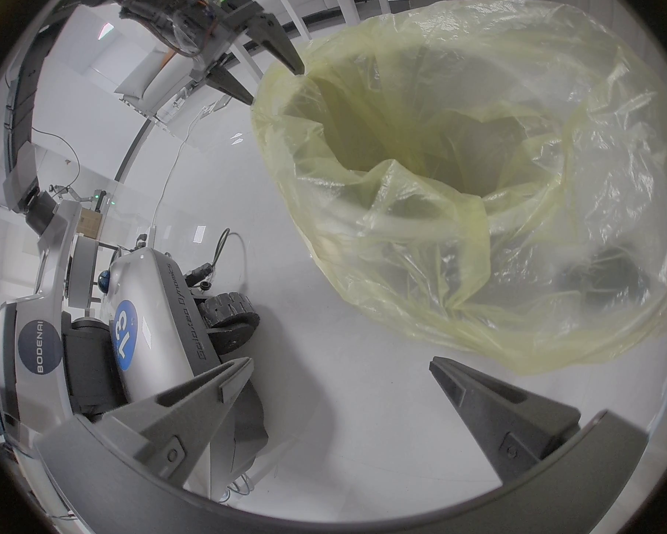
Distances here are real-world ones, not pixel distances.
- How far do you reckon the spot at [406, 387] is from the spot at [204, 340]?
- About 31 cm.
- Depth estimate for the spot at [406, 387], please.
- About 27 cm.
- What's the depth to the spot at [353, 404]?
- About 29 cm.
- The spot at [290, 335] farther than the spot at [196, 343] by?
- About 16 cm.
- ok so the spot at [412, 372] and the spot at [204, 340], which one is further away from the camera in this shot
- The spot at [412, 372].
